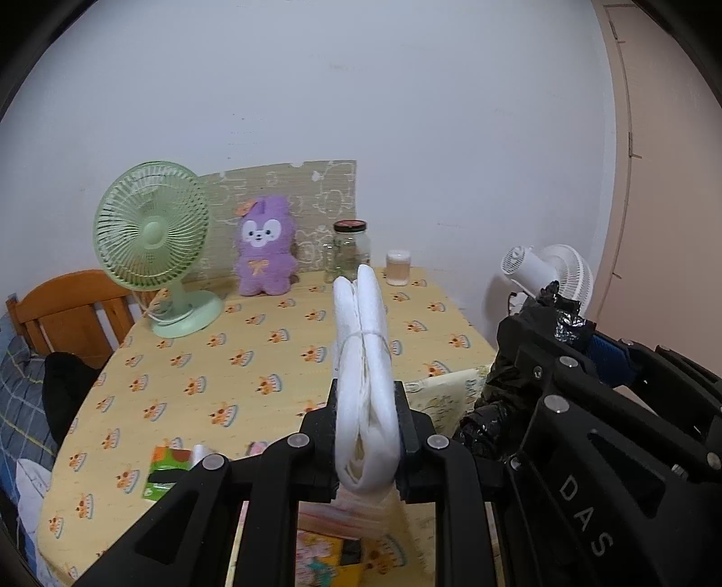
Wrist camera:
Measured from the camera, the point at (205, 109) is 17.2 in away.
From the viewpoint of this photo, the point at (326, 458) is 2.8 in away.
The point at (283, 146) is at a depth of 21.1 in.
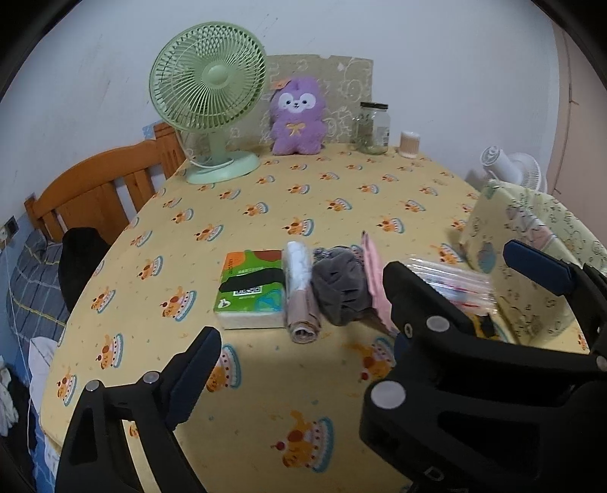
Measured from the camera, the point at (198, 93) is 10.6 in away.
From the viewpoint of this photo, the point at (441, 244) is 10.1 in away.
The point at (362, 156) is at a depth of 20.6 in.
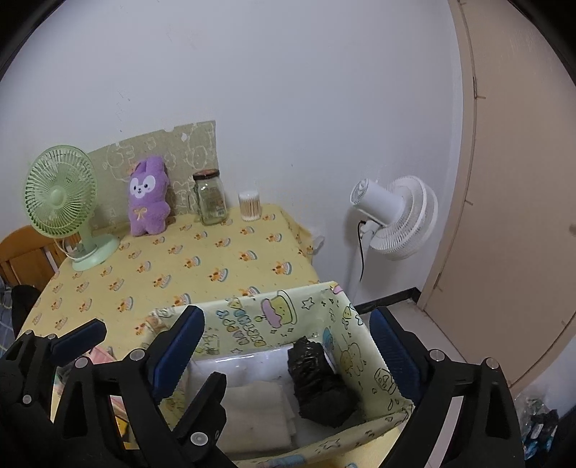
Measured from the camera, the point at (235, 164) is 24.7 in away.
From the viewpoint of this photo, the point at (154, 167) is 20.4 in away.
The point at (104, 212) is at a depth of 22.3 in.
